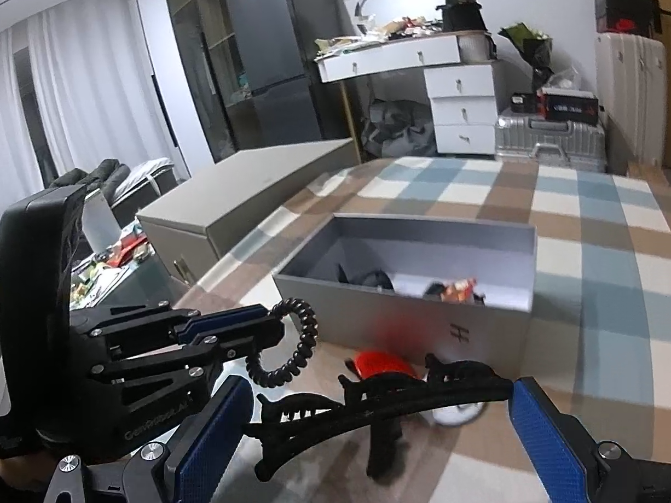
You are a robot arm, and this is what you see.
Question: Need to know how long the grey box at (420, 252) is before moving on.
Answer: About 20.5cm

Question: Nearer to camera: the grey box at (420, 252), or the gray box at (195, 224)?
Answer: The grey box

